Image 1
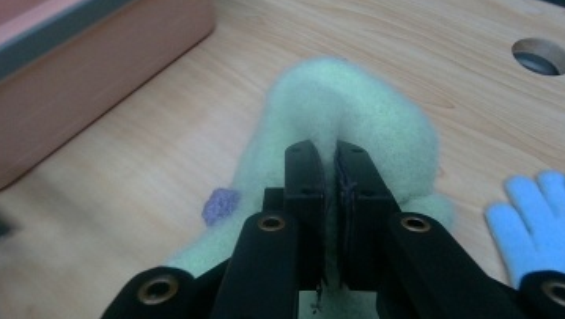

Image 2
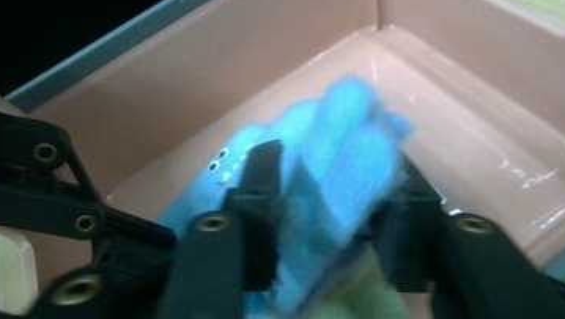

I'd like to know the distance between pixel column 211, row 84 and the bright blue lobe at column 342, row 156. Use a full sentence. Pixel column 211, row 84 and the bright blue lobe at column 342, row 156 sit about 0.153 m from each other.
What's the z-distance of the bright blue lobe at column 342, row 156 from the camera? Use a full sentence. Along the camera's viewing axis, the bright blue lobe at column 342, row 156 is 0.088 m out.
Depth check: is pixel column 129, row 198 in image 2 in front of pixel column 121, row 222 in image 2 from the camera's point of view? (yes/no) no
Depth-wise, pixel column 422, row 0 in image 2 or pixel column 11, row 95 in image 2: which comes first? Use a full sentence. Depth-wise, of pixel column 422, row 0 in image 2 and pixel column 11, row 95 in image 2, the nearer is pixel column 11, row 95 in image 2.
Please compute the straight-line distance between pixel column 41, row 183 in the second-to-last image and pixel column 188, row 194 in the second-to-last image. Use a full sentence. Pixel column 41, row 183 in the second-to-last image and pixel column 188, row 194 in the second-to-last image sit about 0.106 m from each other.
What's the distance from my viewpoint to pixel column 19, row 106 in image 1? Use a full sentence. Judging by eye, pixel column 19, row 106 in image 1 is 0.215 m from the camera.
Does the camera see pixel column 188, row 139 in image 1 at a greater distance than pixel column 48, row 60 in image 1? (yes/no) yes
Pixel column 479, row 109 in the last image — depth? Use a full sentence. The distance from the camera to pixel column 479, row 109 in the last image is 0.193 m.
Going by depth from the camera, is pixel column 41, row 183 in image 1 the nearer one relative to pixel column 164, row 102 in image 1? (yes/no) yes
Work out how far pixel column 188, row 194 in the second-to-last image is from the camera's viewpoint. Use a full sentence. Measured from the camera, pixel column 188, row 194 in the second-to-last image is 0.236 m away.
